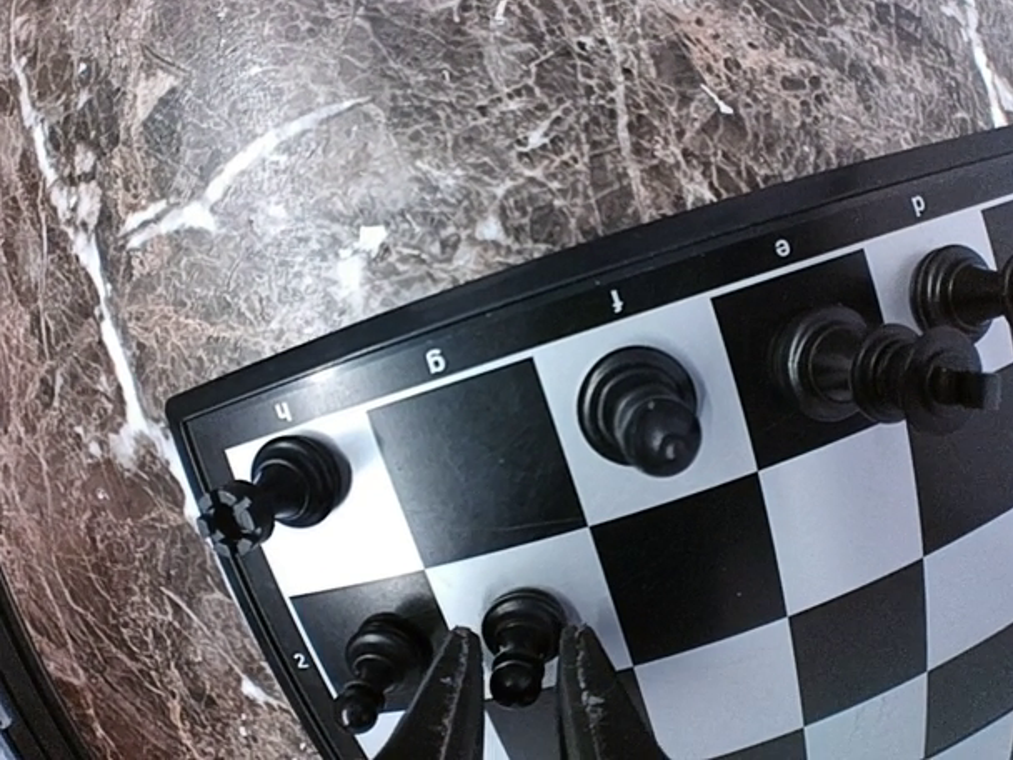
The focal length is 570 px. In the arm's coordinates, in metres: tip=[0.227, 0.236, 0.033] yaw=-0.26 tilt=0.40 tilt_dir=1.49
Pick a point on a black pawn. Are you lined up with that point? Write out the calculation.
Black pawn: pixel (518, 635)
Where the gripper would land: (528, 596)
Gap right in the image ≈ 0.000 m
Gap up in the image ≈ 0.008 m, ignoring height (the point only appears below the landing spot because of the viewpoint)
Image right, in the arm's axes = (cos(yaw), sin(yaw)) = (cos(-0.26), sin(-0.26)) = (0.966, -0.257)
Image up, in the arm's axes = (-sin(yaw), cos(yaw)) = (0.257, 0.966)
Move = gap right × image right + gap up × image up = 0.000 × (0.966, -0.257) + 0.008 × (0.257, 0.966) = (0.002, 0.008) m
Goal = tip + move = (0.227, 0.236) + (0.002, 0.008) = (0.229, 0.244) m
Distance to move = √(0.002² + 0.008²) = 0.008 m
Lined up (within 0.02 m)? 0.008 < 0.02, so yes
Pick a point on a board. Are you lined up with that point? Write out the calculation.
Board: pixel (485, 462)
Where the gripper would land: (528, 596)
Gap right in the image ≈ -0.007 m
Gap up in the image ≈ 0.034 m
Image right, in the arm's axes = (cos(yaw), sin(yaw)) = (cos(-0.26), sin(-0.26)) = (0.966, -0.257)
Image up, in the arm's axes = (-sin(yaw), cos(yaw)) = (0.257, 0.966)
Move = gap right × image right + gap up × image up = -0.007 × (0.966, -0.257) + 0.034 × (0.257, 0.966) = (0.002, 0.035) m
Goal = tip + move = (0.227, 0.236) + (0.002, 0.035) = (0.229, 0.271) m
Distance to move = √(0.002² + 0.035²) = 0.035 m
Lined up (within 0.02 m)? 0.035 ≥ 0.02, so no
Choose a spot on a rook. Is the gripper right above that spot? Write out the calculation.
Rook: pixel (292, 482)
Where the gripper would land: (528, 596)
Gap right in the image ≈ -0.040 m
Gap up in the image ≈ 0.032 m
Image right, in the arm's axes = (cos(yaw), sin(yaw)) = (cos(-0.26), sin(-0.26)) = (0.966, -0.257)
Image up, in the arm's axes = (-sin(yaw), cos(yaw)) = (0.257, 0.966)
Move = gap right × image right + gap up × image up = -0.040 × (0.966, -0.257) + 0.032 × (0.257, 0.966) = (-0.030, 0.041) m
Goal = tip + move = (0.227, 0.236) + (-0.030, 0.041) = (0.197, 0.277) m
Distance to move = √((-0.030)² + 0.041²) = 0.051 m
Lined up (within 0.02 m)? 0.051 ≥ 0.02, so no
